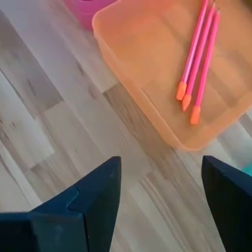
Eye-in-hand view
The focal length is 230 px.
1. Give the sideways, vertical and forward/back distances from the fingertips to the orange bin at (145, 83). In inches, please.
0.3 left, 0.1 up, 8.5 forward
